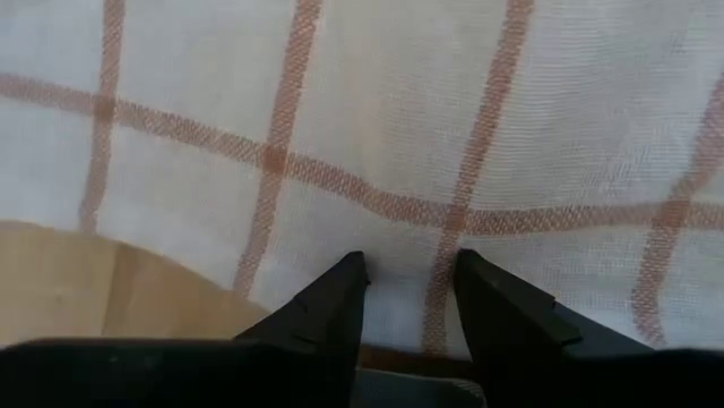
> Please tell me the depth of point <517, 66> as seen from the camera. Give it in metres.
Approximately 0.092 m
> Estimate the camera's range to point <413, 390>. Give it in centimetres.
Approximately 11.5 cm
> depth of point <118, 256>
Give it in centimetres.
Approximately 12.3 cm
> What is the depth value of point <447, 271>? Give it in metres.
Approximately 0.108 m
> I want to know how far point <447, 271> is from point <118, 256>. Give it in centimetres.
Approximately 10.9 cm
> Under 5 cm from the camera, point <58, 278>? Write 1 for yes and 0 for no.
0
